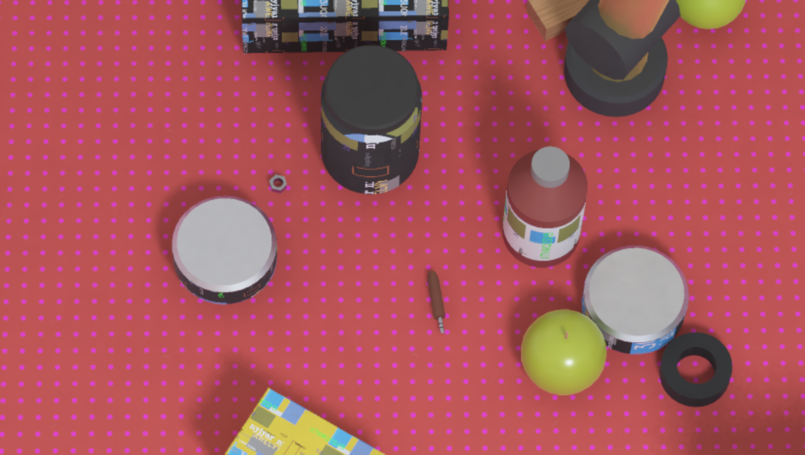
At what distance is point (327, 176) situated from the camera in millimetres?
2999

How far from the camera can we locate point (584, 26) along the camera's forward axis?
2.921 metres

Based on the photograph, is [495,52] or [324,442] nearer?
[324,442]

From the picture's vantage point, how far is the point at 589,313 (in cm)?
292.2

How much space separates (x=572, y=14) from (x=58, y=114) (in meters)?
0.438

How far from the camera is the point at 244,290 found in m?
2.929

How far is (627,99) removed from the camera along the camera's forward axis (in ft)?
9.830

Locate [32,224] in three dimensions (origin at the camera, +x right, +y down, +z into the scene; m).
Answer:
(-0.304, -0.003, 2.977)

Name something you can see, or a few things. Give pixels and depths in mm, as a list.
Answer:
- bottle [544,208]: 2877 mm
- jar [370,119]: 2879 mm

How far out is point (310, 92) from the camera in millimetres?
3029

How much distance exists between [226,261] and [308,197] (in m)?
0.104

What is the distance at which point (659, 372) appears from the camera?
2.937 m

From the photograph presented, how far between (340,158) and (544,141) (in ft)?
0.606

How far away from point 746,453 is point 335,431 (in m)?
0.339

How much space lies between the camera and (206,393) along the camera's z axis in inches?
115.02

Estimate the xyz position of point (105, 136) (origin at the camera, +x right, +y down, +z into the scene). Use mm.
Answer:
(-247, -75, 3010)
